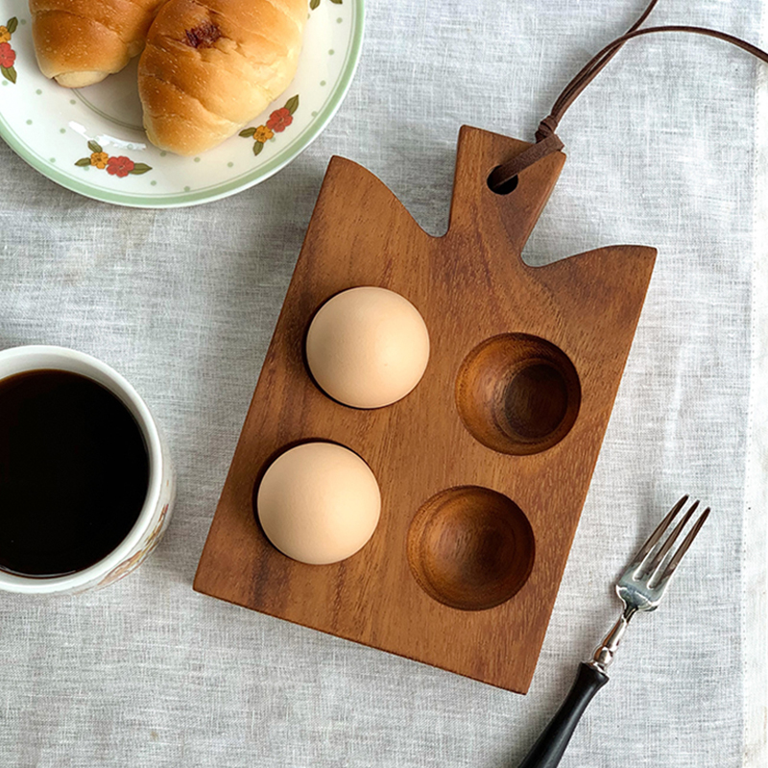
In this image, the depth of the wooden egg tray is roughly 45 centimetres.
Measured in 3D, the distance from the surface at (443, 17) to the fork tine at (683, 549) is 22 centimetres.
A string stretched from the wooden egg tray at (448, 430) to the beige egg at (319, 503) would measure 6 centimetres.
The surface at (682, 655) lies at a distance from the brown egg at (368, 347) of about 17 centimetres.
Taking depth into account, the surface at (154, 248) and the surface at (348, 218) are 8 centimetres apart.
The depth of the fork tine at (683, 549) is 46 centimetres.
From the lens, the brown egg at (368, 347) is about 43 centimetres away.
